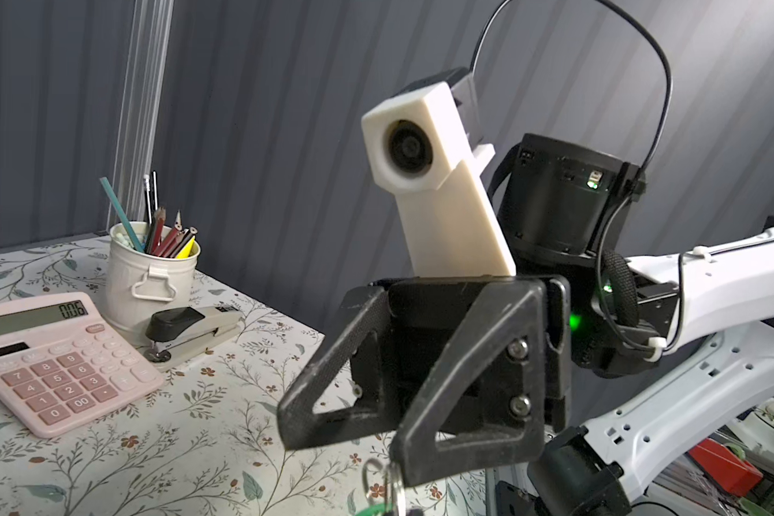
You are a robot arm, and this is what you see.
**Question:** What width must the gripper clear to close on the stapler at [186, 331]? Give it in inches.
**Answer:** ~2.3 in

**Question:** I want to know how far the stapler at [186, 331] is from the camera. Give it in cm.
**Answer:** ~46.4 cm

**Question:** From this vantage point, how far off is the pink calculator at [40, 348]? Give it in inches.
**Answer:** ~15.0 in

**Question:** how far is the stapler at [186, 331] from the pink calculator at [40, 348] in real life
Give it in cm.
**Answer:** ~12.9 cm

